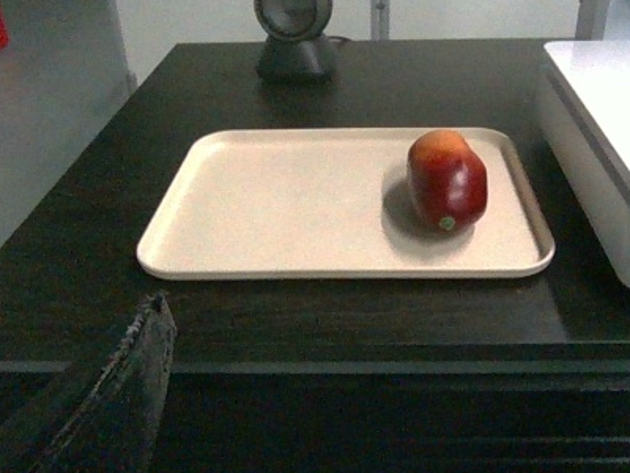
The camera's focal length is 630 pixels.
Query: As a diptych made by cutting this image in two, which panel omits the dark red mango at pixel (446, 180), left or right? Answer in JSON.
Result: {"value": "left"}
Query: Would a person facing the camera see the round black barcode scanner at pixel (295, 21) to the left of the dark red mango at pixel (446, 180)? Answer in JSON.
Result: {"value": "no"}
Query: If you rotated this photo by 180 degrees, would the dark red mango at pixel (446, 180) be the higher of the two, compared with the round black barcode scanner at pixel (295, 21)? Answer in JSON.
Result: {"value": "yes"}
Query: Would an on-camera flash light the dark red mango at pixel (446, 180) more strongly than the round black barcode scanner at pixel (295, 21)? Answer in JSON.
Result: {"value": "yes"}
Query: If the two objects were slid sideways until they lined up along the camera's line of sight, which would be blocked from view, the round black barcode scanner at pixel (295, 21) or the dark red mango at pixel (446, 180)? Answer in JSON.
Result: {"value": "the round black barcode scanner"}
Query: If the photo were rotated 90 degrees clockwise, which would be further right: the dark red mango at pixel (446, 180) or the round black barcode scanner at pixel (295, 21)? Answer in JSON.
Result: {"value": "the round black barcode scanner"}
